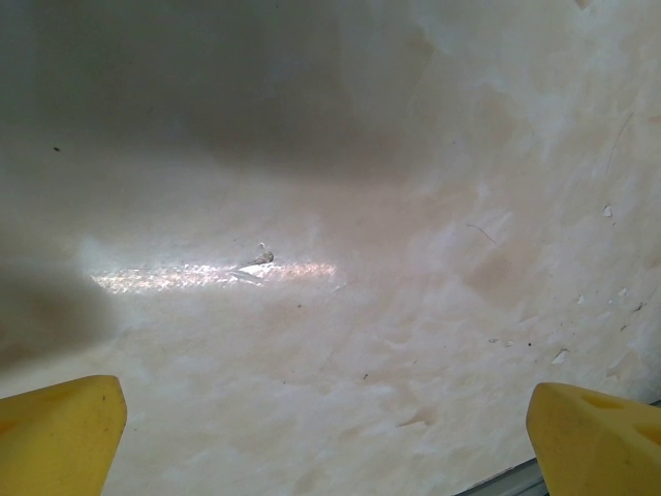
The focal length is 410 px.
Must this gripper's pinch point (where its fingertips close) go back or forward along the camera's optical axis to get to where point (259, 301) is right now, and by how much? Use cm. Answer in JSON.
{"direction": "forward", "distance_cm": 2.9}

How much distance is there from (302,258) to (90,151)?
0.204ft

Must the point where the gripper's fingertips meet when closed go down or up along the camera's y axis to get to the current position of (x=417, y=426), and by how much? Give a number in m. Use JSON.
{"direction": "down", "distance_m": 0.052}

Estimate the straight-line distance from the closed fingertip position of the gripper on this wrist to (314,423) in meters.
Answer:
0.08

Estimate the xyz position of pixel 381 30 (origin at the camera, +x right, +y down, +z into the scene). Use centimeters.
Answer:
(1.5, -5.7, 10.5)

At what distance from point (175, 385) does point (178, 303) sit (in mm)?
29

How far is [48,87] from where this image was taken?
0.08 metres

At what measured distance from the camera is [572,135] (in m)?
0.16

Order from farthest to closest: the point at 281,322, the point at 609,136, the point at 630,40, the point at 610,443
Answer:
the point at 609,136 → the point at 630,40 → the point at 281,322 → the point at 610,443

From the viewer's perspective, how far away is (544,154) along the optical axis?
15.8cm

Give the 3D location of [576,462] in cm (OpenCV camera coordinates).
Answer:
(4.9, 4.1, 7.8)

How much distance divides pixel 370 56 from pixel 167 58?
5.1 cm

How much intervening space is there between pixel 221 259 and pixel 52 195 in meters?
0.04

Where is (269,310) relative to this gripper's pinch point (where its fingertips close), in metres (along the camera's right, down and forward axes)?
(-0.018, -0.016, 0.033)

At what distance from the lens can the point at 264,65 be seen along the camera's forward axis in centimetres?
9.5

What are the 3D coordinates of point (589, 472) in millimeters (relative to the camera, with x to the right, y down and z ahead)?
(49, 41, 74)

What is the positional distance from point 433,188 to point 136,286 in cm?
9.6

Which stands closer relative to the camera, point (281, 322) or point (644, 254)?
point (281, 322)

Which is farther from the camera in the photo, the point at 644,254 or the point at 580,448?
the point at 644,254

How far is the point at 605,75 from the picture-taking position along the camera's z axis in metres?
0.15

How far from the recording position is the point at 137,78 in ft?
0.28

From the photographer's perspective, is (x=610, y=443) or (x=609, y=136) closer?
(x=610, y=443)

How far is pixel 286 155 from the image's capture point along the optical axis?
0.352ft

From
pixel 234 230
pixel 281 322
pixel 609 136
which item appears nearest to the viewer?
pixel 234 230

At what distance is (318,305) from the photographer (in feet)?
0.44

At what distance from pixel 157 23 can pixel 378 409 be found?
0.530ft

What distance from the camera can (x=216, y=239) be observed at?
0.354ft
